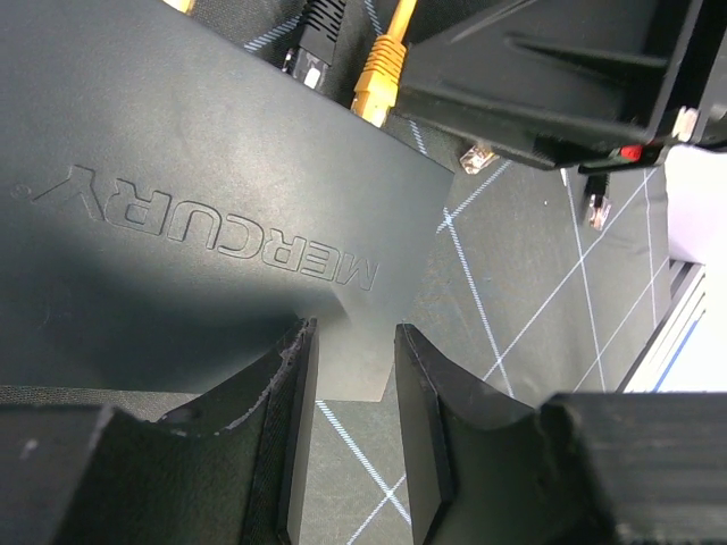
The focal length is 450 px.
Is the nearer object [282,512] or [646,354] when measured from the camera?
[282,512]

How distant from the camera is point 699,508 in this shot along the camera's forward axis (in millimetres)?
29

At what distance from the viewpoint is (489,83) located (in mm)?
148

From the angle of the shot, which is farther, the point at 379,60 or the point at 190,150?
the point at 379,60

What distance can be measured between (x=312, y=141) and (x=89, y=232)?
6.8 centimetres

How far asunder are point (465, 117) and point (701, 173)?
0.357m

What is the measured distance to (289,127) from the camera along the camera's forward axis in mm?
134

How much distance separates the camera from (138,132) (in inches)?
4.32

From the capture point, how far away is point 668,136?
14.3 centimetres

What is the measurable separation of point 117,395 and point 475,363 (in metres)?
0.191

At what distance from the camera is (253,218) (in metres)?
0.134

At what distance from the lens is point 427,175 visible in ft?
0.567

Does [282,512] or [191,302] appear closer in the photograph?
[282,512]

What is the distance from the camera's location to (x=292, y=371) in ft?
0.336

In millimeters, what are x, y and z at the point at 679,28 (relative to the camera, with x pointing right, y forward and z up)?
(96, 134, 75)

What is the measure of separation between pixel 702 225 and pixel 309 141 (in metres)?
0.488

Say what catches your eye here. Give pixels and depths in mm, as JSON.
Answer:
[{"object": "flat matte-black box marked MERCURY", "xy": [170, 170], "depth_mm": 116}]

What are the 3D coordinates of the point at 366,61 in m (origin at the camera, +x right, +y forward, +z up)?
(0.001, 0.174, 0.083)
